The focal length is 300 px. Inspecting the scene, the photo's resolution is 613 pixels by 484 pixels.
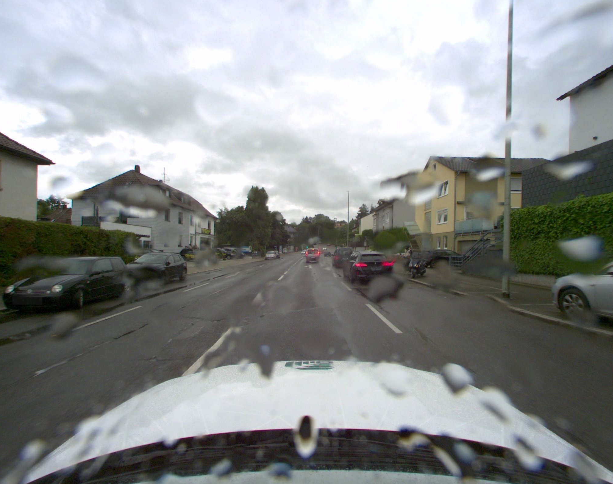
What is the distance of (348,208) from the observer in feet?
143

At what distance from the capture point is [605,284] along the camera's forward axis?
5.24 metres

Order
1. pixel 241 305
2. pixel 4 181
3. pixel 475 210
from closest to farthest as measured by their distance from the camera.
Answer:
pixel 241 305 < pixel 4 181 < pixel 475 210

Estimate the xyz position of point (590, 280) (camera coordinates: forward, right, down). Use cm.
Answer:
(554, 531, 71)

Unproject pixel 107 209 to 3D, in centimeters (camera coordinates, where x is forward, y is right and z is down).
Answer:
(3053, -2063, -327)

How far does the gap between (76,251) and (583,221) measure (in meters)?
19.4

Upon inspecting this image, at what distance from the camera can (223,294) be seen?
1032 centimetres

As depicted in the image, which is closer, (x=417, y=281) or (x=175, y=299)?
(x=175, y=299)

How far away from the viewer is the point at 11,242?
32.6 feet

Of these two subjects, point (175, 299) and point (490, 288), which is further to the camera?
point (490, 288)

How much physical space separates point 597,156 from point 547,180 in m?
1.96

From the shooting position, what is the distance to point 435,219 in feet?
106

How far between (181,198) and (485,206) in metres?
35.7

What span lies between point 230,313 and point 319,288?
4.72m

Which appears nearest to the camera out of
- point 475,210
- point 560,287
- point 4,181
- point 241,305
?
point 560,287

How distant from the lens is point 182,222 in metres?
37.5

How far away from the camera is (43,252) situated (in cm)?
1127

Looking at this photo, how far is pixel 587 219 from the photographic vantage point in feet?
29.7

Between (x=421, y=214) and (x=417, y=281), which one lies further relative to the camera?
(x=421, y=214)

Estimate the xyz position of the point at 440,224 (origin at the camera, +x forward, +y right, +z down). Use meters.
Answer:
(31.12, 13.97, -1.76)

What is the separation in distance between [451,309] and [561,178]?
25.7ft

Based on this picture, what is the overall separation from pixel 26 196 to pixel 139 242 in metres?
6.64

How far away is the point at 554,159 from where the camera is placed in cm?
1121
